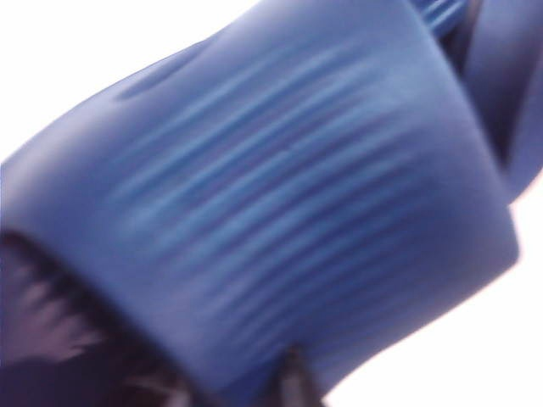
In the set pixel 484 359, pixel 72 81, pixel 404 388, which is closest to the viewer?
pixel 72 81

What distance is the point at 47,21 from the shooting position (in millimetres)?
108

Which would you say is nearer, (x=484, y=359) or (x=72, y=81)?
(x=72, y=81)

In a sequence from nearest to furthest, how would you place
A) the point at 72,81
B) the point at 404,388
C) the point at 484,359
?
the point at 72,81 → the point at 404,388 → the point at 484,359

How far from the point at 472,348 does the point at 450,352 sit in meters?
0.02

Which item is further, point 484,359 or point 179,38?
point 484,359

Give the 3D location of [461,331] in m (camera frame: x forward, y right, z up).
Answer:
(0.210, 0.099, -0.069)

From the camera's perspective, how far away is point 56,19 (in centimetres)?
10.9

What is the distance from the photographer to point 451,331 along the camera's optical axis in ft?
0.68

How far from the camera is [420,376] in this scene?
195 mm

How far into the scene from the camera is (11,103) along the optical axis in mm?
105

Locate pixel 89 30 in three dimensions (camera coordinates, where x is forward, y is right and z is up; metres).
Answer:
(0.114, -0.056, 0.051)

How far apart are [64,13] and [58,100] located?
2.5 cm

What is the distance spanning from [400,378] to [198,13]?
0.592 ft

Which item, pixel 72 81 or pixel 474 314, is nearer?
pixel 72 81

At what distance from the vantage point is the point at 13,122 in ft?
0.35

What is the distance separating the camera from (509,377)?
9.33 inches

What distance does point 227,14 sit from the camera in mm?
135

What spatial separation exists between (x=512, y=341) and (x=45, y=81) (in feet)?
0.89

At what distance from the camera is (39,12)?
0.351ft

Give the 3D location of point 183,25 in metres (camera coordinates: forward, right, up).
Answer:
(0.127, -0.031, 0.059)

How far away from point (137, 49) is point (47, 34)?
0.96 inches
